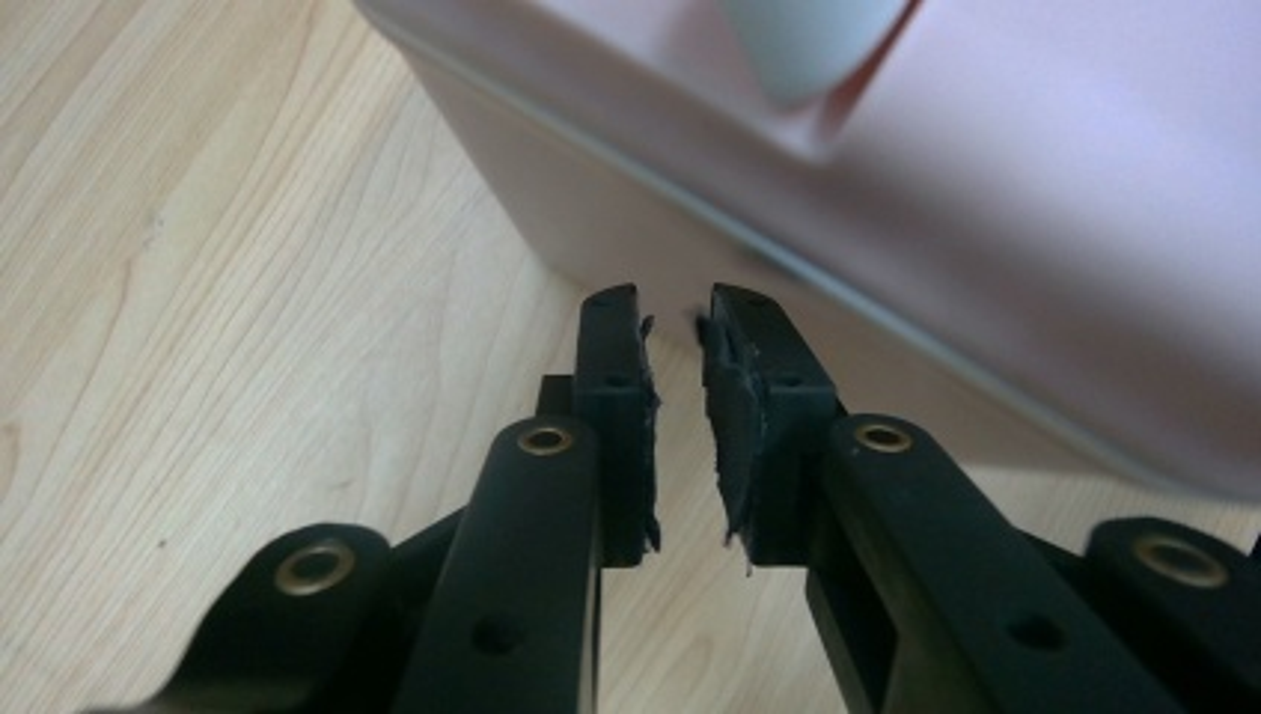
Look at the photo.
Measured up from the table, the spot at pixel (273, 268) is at 0.0 centimetres.
